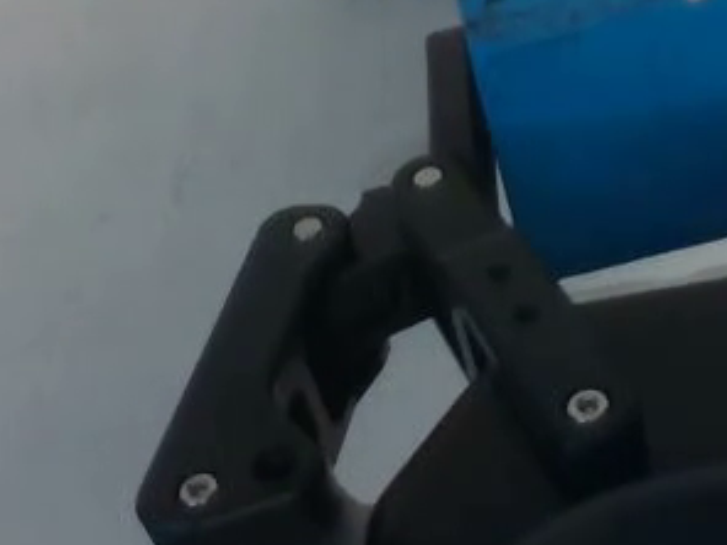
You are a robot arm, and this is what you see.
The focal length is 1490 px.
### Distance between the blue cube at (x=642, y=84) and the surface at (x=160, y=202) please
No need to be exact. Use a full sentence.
From the blue cube at (x=642, y=84) to the surface at (x=160, y=202) it is 26 cm.

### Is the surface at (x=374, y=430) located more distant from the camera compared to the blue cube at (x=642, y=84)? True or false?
True.

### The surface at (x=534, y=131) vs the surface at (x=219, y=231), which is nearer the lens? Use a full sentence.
Between the surface at (x=219, y=231) and the surface at (x=534, y=131), the nearer to the camera turns out to be the surface at (x=534, y=131).

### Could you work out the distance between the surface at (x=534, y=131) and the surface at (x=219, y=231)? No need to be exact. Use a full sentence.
The straight-line distance between the surface at (x=534, y=131) and the surface at (x=219, y=231) is 26 cm.

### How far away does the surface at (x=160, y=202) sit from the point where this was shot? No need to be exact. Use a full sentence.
As far as I can tell, the surface at (x=160, y=202) is 45 cm from the camera.

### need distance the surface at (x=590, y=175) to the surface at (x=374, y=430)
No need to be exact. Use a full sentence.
In the real scene, the surface at (x=590, y=175) and the surface at (x=374, y=430) are separated by 30 cm, point to point.

